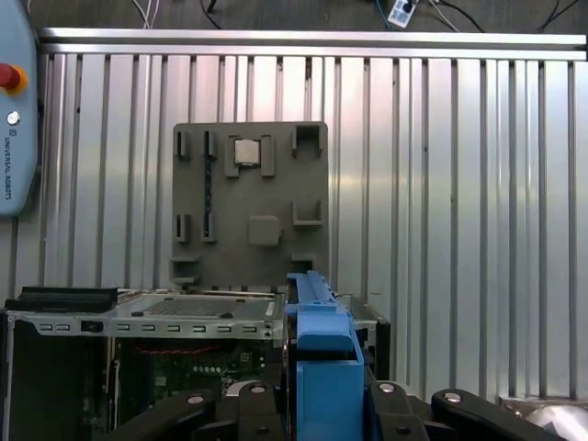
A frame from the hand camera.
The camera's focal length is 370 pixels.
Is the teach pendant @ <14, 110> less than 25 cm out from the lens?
no
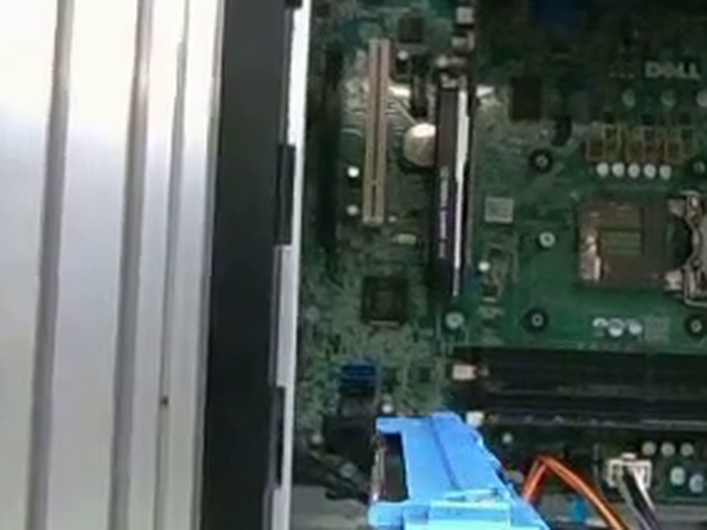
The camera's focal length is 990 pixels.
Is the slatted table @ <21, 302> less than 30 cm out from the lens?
no
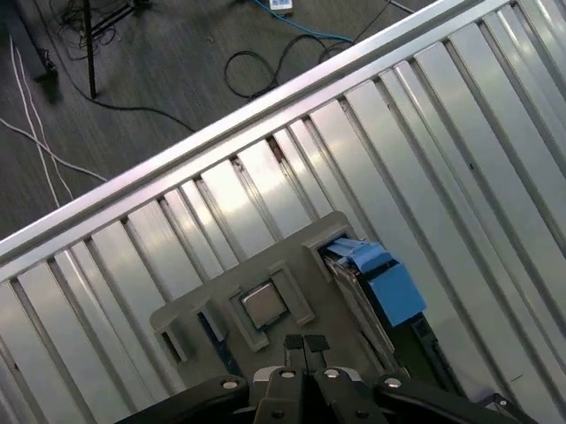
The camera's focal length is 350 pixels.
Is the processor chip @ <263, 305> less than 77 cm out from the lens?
yes
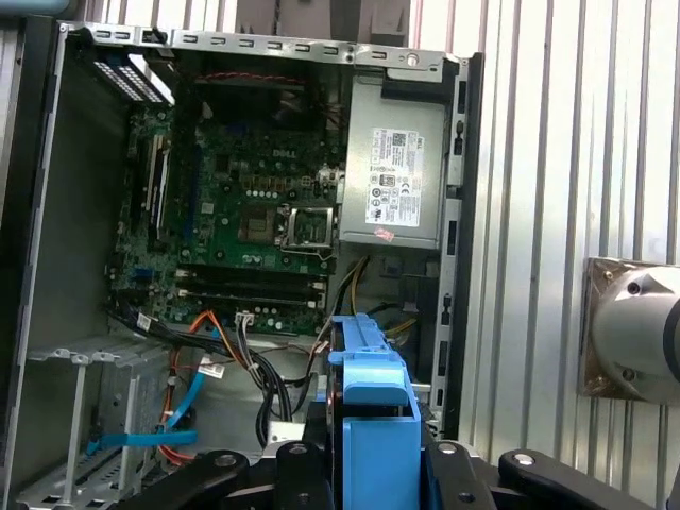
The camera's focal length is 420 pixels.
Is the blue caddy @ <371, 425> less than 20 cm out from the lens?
yes
